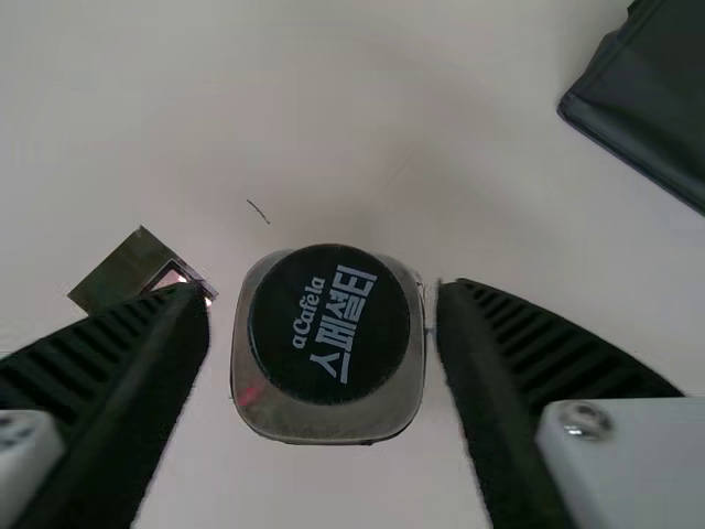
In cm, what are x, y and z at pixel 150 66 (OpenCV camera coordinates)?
(-14.4, -14.0, 30.5)

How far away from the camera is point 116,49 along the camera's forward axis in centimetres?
30.7

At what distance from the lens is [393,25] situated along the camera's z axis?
0.328 meters

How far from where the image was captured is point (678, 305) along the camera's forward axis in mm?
280

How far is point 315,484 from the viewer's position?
238mm

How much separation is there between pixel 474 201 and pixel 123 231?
22.8 centimetres

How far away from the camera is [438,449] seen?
247mm

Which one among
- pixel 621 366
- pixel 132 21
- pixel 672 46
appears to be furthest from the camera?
pixel 132 21

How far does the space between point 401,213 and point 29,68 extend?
278mm

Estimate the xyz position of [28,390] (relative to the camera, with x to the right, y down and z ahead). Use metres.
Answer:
(-0.056, 0.022, 0.074)

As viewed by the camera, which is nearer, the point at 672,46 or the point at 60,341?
the point at 60,341

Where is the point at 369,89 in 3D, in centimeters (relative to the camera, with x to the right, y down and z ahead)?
(1.2, -12.5, 31.1)

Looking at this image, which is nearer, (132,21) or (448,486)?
(448,486)

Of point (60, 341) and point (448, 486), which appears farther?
point (448, 486)

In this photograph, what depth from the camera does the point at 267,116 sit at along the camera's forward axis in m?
0.300

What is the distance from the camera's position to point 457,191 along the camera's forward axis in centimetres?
29.3

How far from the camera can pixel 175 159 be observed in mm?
286

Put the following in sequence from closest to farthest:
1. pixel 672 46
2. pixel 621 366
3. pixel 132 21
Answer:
pixel 621 366 < pixel 672 46 < pixel 132 21

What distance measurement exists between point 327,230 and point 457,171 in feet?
0.326

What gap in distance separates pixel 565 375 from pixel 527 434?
0.016 metres

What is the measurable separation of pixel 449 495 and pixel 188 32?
0.355m

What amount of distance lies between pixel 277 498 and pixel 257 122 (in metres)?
0.235

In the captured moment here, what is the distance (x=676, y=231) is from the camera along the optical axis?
0.295 metres
